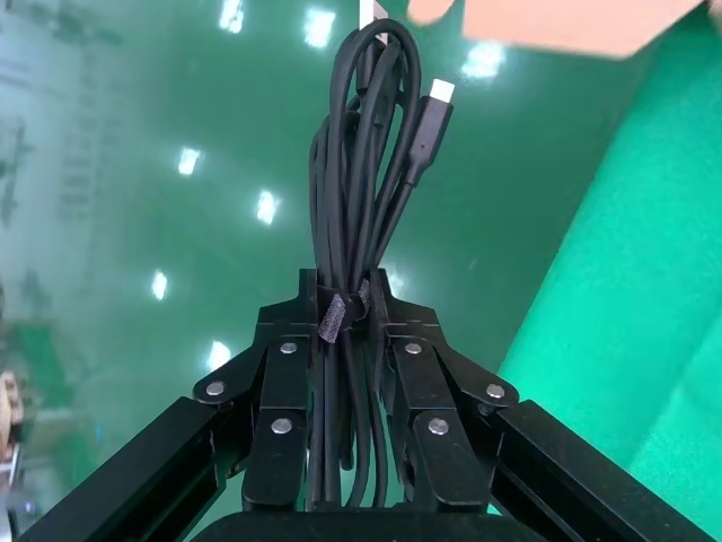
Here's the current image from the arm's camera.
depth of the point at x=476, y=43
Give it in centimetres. 45.2 centimetres
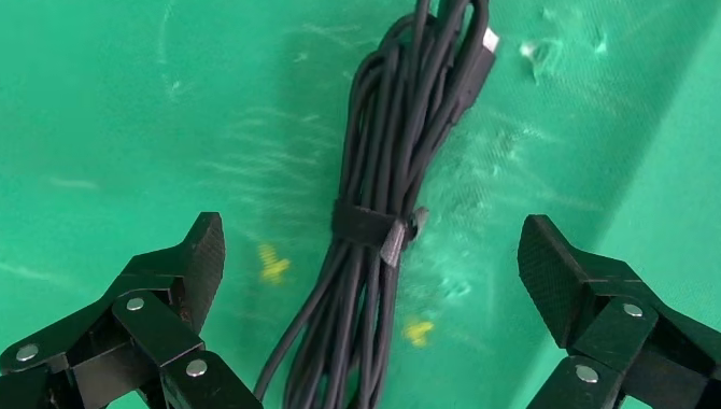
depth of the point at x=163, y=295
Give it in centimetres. 11.1 centimetres
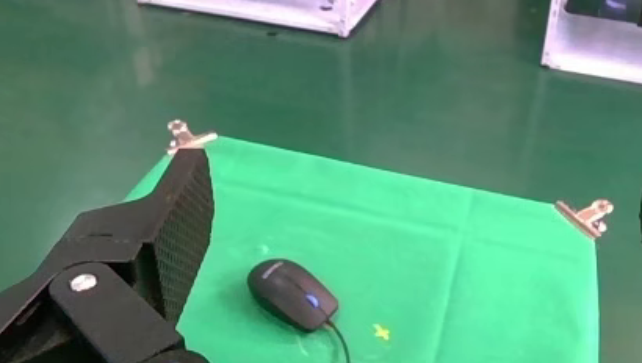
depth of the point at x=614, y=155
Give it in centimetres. 193.2 centimetres
